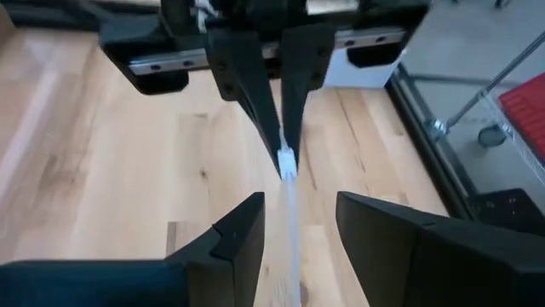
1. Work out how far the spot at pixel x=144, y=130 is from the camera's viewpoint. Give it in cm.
35.5 cm
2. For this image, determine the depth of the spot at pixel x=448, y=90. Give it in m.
1.831 m
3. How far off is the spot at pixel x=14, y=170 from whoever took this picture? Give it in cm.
29.6 cm
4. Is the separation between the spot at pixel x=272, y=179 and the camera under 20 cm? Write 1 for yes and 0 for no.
0
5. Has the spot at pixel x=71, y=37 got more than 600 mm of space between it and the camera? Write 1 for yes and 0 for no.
0
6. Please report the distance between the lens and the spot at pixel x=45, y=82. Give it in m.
0.369 m
